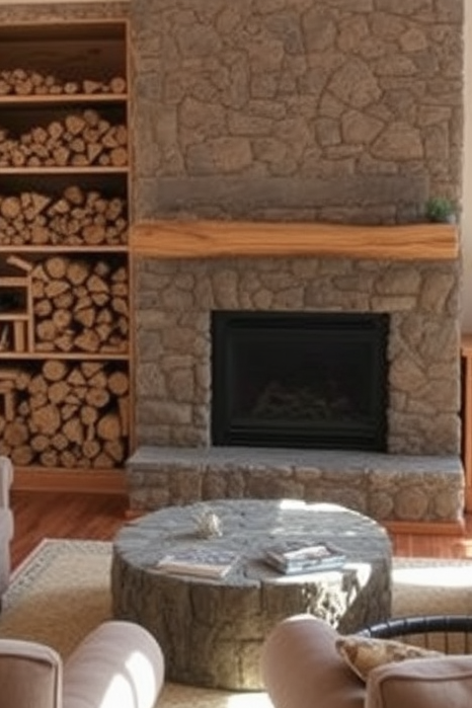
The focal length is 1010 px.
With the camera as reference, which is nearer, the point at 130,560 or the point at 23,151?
the point at 130,560

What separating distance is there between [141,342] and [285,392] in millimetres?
821

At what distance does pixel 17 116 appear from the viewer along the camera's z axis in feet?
19.7

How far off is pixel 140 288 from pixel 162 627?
7.64 ft

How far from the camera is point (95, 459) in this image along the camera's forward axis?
577cm

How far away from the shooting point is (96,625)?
4.00 metres

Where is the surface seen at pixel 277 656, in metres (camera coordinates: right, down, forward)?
(0.08, 0.59, 2.07)

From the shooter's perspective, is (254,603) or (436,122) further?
(436,122)

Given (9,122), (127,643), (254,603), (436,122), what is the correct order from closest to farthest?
(127,643), (254,603), (436,122), (9,122)

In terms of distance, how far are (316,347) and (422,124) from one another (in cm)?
131

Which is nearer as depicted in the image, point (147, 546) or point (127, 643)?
point (127, 643)

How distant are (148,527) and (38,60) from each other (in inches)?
127

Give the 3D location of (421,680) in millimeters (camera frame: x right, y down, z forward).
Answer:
(279, 484, 1565)

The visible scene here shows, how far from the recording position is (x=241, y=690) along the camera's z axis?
3.48m

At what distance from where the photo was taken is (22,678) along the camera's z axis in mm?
1697

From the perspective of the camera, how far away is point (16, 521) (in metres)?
5.27

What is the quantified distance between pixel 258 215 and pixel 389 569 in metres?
2.24

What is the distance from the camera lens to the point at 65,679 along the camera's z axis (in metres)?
2.05

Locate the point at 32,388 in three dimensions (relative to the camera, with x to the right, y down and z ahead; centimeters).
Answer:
(-114, 18, 578)

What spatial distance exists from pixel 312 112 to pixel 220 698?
2.95m

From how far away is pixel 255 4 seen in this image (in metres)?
5.11

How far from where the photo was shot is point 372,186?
5.17m

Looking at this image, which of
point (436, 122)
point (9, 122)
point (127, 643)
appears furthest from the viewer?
point (9, 122)
